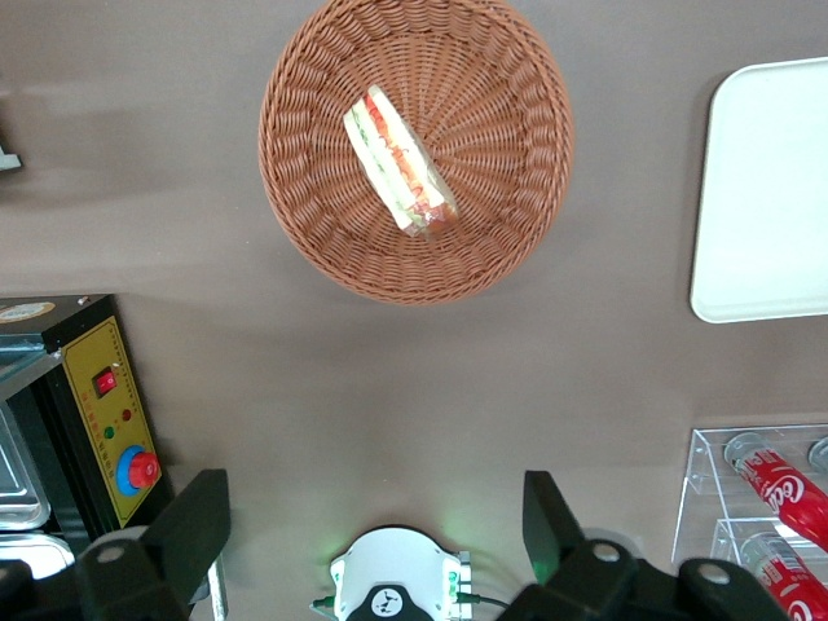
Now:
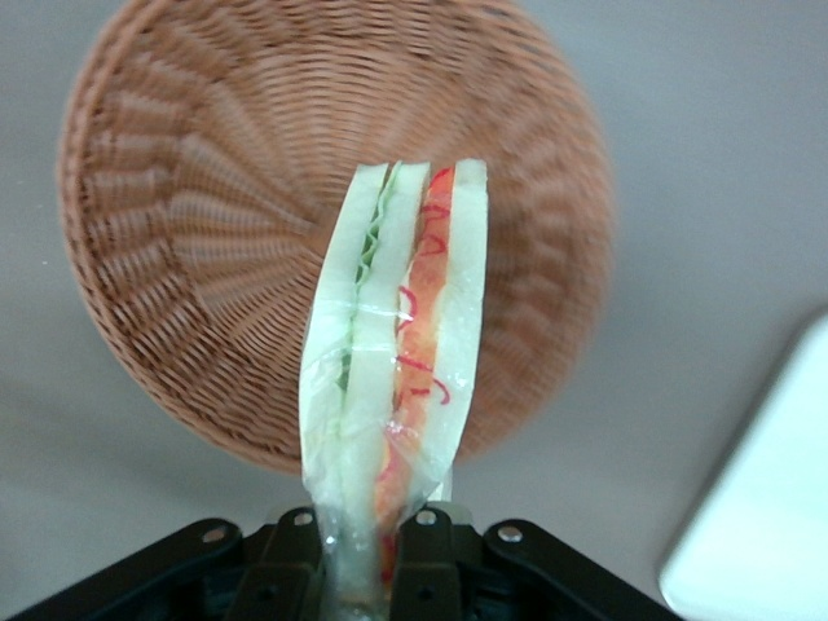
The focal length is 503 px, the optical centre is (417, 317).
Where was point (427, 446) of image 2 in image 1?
moved
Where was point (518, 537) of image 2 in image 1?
on the gripper
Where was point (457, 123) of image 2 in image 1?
[458, 61]
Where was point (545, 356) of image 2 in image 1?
[554, 168]
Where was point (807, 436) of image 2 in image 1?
[742, 169]
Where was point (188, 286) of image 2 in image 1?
[336, 219]
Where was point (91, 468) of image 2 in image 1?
[306, 370]
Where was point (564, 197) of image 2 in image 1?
[531, 73]
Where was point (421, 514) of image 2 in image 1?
on the gripper
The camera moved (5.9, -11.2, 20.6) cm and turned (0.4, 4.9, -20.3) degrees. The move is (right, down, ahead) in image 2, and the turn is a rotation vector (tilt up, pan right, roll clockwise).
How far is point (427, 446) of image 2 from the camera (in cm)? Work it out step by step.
In image 1: it moved, so can't triangulate
Depth ≈ 12.5 cm
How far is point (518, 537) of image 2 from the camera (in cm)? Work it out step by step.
In image 1: it moves with the camera, so can't triangulate
Depth ≈ 10.6 cm
